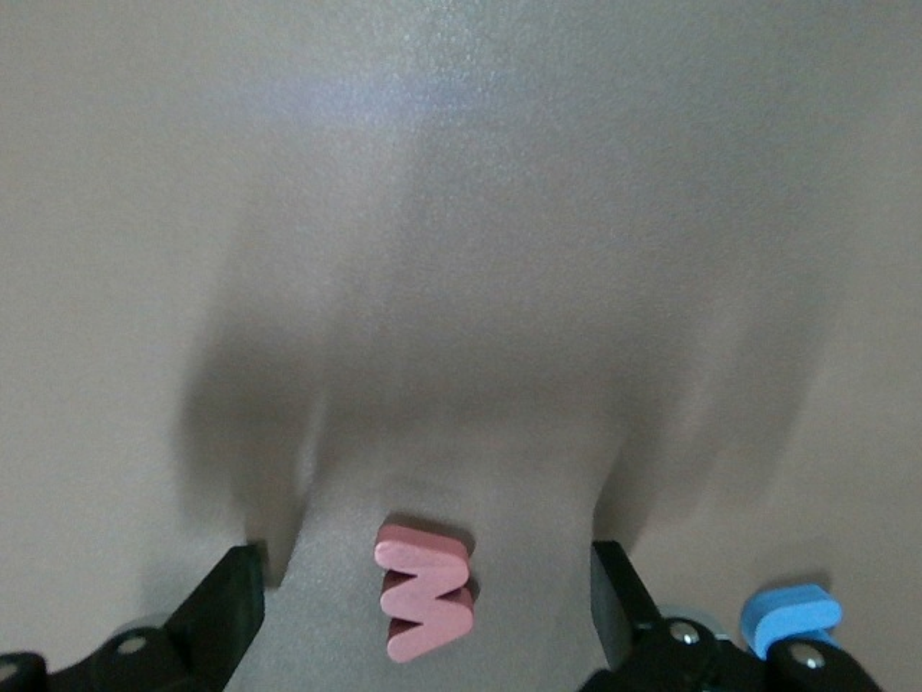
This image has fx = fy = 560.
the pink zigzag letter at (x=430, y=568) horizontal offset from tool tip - 0.2 centimeters right.
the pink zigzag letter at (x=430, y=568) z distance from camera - 14.2 centimeters.
